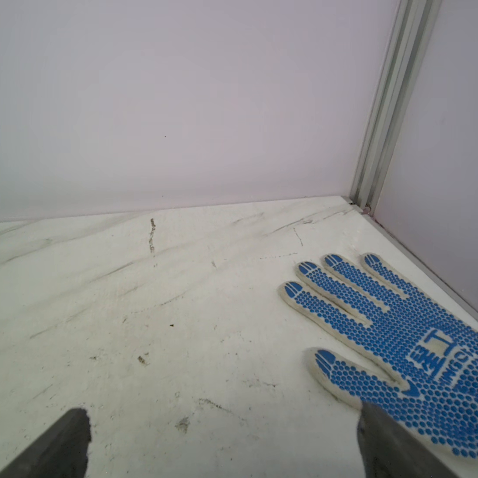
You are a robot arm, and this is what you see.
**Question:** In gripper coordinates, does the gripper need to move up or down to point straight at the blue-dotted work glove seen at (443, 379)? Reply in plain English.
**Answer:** In the gripper frame, the vertical direction toward the blue-dotted work glove seen at (443, 379) is down.

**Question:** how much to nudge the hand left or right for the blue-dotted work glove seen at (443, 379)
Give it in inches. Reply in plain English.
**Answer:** Seen from the wrist camera, the blue-dotted work glove seen at (443, 379) is offset from the fingertips by 6.2 inches to the right.

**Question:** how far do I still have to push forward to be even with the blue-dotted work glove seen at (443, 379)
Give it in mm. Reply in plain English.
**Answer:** In the pointing direction, the distance still to close between the jaws and the blue-dotted work glove seen at (443, 379) is 81 millimeters.

